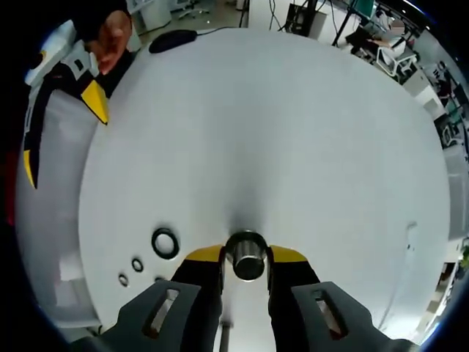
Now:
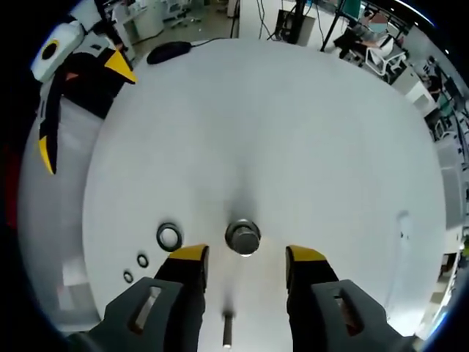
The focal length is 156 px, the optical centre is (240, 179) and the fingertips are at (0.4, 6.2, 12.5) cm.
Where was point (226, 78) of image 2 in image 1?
[234, 69]
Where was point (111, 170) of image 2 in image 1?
[108, 168]
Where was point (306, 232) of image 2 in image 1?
[312, 242]
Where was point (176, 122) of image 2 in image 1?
[178, 116]
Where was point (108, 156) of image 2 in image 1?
[106, 152]
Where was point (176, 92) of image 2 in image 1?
[179, 82]
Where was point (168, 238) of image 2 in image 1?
[164, 244]
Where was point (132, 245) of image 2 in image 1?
[127, 248]
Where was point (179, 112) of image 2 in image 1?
[181, 105]
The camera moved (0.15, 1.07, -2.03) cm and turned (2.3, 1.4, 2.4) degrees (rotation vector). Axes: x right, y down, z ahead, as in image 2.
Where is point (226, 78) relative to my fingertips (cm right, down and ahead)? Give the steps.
Match in image 1: (234, 69)
Lens distortion: too large to triangulate
Estimated depth ≈ 23.2 cm
Right of the camera ≈ -2.5 cm
Down from the camera ≈ -17.8 cm
Offset = (right, down, depth) − fingertips = (-2.5, -17.8, 23.2) − (0.4, 6.2, 12.5) = (-2.9, -24.0, 10.7) cm
Would the fingertips close on that exact spot? no
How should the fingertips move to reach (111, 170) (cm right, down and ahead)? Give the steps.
Match in image 1: (108, 168)
Lens distortion: too large to triangulate
Estimated depth ≈ 18.2 cm
Right of the camera ≈ -20.3 cm
Down from the camera ≈ -1.4 cm
Offset = (right, down, depth) − fingertips = (-20.3, -1.4, 18.2) − (0.4, 6.2, 12.5) = (-20.7, -7.6, 5.7) cm
Would the fingertips close on that exact spot? no
